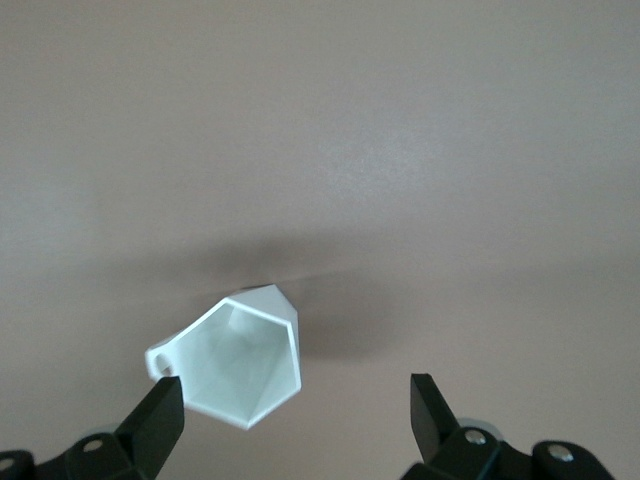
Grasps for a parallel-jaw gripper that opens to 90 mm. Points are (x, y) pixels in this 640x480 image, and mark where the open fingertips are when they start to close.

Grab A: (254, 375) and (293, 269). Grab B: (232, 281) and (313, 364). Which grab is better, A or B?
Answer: B

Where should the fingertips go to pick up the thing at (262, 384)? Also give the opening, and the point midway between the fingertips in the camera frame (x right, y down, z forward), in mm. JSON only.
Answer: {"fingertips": [[185, 381], [293, 324]], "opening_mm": 90, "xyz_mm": [-60, 80, 276]}

